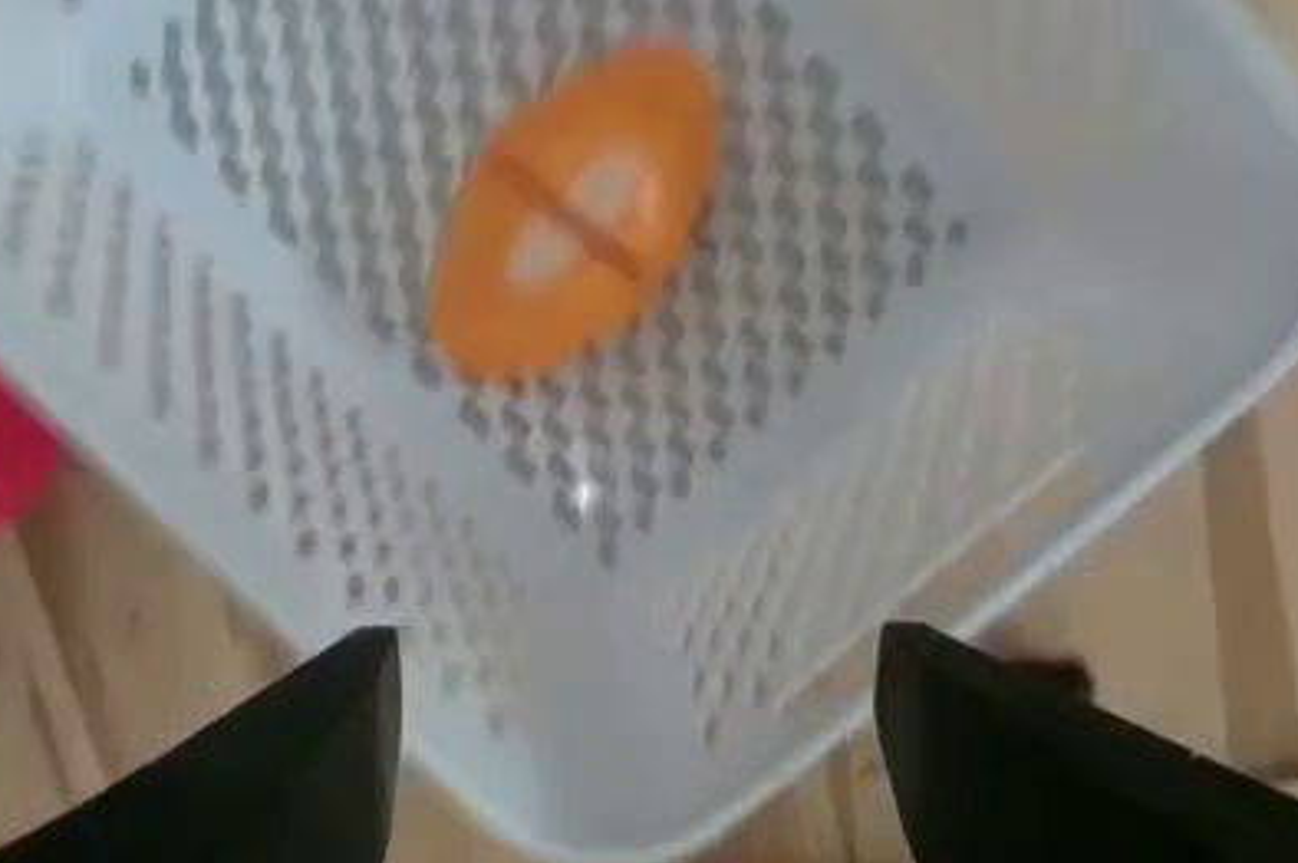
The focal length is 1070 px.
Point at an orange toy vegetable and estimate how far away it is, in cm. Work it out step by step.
Location: (591, 172)
Endpoints: (495, 376), (661, 43)
Span in the image = sqrt((661 - 495)**2 + (376 - 43)**2) = 372 px
Actual span ~ 7.0 cm
Depth = focal length * actual span / span in the image = 1070 * 7.0 / 372 = 20.1 cm
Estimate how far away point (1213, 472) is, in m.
0.228
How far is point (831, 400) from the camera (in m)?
0.229
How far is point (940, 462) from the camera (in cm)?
19.1
